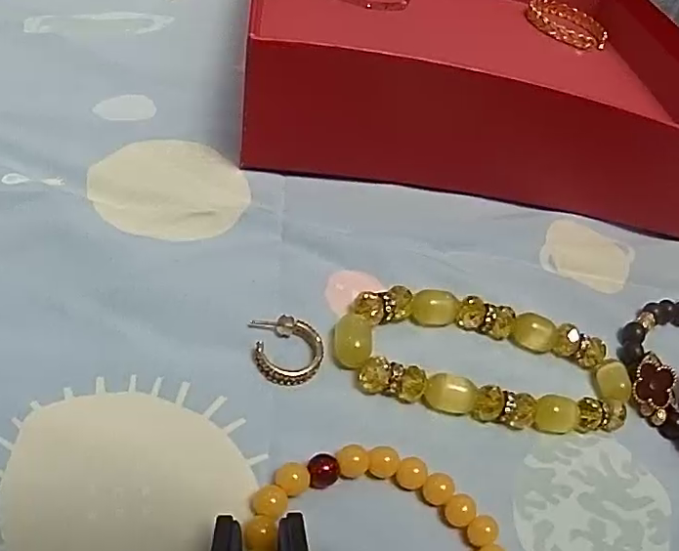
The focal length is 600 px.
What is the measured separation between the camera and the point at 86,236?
167mm

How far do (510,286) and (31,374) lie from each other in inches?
5.55

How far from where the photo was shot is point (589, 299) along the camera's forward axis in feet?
0.622

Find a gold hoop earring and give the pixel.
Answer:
(290,354)

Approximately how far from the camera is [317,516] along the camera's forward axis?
0.410 feet

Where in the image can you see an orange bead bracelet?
(453, 500)

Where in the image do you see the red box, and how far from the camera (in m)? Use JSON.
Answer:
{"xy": [502, 134], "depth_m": 0.188}

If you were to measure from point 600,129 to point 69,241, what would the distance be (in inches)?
6.77

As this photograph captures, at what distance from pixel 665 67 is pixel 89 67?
1.026ft

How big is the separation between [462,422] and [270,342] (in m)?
0.054

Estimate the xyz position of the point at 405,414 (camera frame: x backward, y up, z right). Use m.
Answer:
(-0.147, -0.034, 0.017)

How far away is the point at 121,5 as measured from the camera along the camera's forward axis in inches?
10.95

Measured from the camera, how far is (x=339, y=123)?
0.184 meters

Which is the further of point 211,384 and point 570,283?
point 570,283

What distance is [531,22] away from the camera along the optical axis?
0.356 m

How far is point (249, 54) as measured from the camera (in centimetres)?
16.4

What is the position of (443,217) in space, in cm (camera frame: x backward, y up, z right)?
(-20.0, 2.0, 3.5)

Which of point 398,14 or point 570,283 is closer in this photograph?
point 570,283

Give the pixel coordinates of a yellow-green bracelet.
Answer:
(481,361)

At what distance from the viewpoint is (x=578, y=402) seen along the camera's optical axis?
15.6 cm

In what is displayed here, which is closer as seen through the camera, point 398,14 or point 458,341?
point 458,341

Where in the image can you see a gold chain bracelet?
(568,22)
